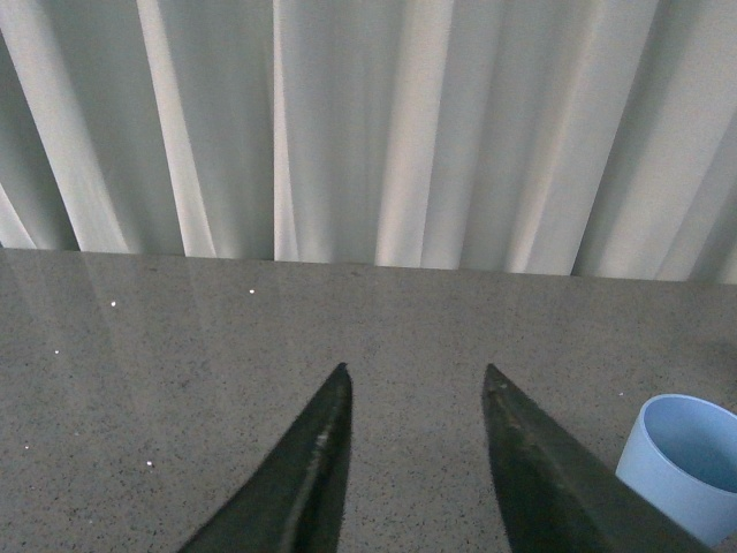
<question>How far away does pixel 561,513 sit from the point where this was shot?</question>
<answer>Estimated at 6.6 cm.</answer>
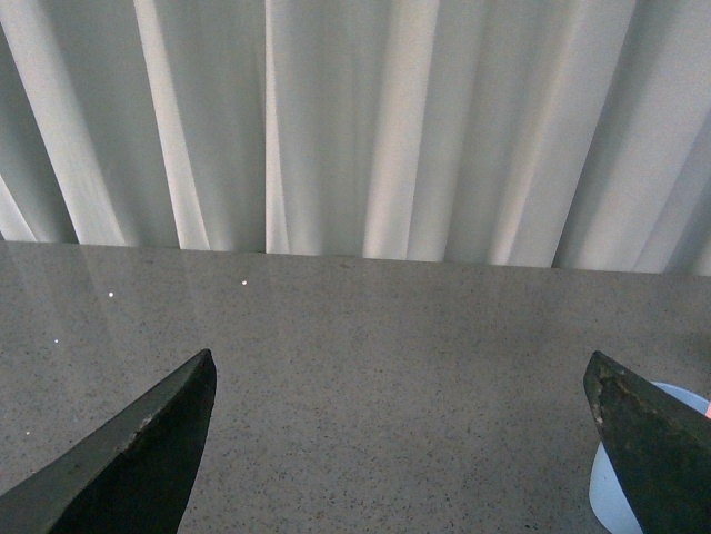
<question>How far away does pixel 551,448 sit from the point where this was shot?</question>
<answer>Estimated at 39.1 cm.</answer>
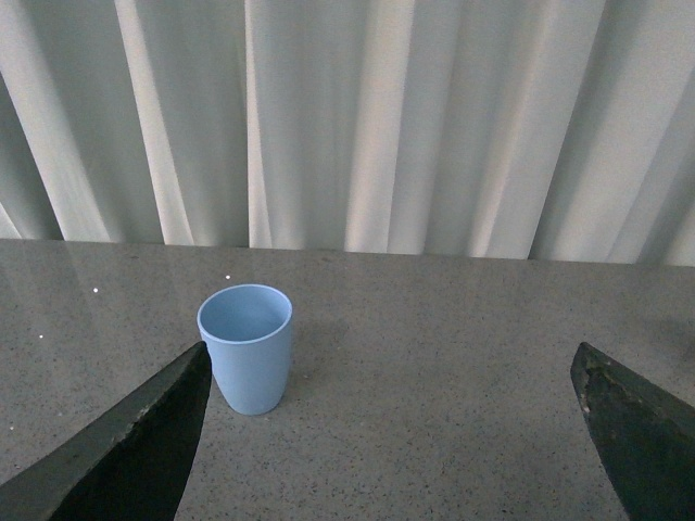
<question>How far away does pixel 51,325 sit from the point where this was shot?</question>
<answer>Estimated at 51.1 cm.</answer>
